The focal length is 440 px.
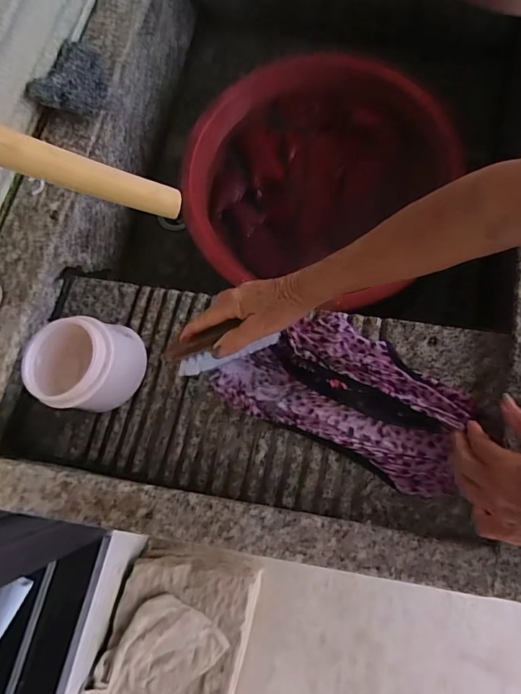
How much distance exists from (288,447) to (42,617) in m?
0.78

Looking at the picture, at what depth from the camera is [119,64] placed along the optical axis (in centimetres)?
54.2

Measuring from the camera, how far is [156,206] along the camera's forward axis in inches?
13.04

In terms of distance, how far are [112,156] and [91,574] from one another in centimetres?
79.0

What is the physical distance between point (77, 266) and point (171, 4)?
43.7 centimetres

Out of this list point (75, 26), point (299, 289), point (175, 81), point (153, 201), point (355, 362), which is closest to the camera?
point (153, 201)

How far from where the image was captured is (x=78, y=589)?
3.318ft

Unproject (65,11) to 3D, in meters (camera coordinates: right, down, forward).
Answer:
(-0.214, -0.391, 0.520)

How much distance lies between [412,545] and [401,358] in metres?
0.18

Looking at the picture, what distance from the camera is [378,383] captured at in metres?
0.46

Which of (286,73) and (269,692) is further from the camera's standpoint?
(269,692)

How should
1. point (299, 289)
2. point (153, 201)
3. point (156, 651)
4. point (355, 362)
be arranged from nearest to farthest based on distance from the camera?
point (153, 201) → point (299, 289) → point (355, 362) → point (156, 651)

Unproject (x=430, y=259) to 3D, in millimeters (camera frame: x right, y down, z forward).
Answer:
(149, -78, 349)

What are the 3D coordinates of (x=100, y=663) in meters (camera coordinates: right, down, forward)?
(-0.287, 0.614, 1.074)

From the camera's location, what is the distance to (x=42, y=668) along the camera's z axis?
1.03 m

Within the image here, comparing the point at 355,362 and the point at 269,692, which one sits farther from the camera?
the point at 269,692

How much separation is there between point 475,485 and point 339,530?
129mm

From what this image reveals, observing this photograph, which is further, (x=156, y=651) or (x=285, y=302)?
(x=156, y=651)

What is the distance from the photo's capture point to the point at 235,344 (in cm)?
44.5

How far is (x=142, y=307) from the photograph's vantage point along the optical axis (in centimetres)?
59.3

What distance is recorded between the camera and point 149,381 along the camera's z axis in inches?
22.51

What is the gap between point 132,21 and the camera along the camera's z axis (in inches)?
21.57

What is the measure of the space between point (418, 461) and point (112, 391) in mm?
337
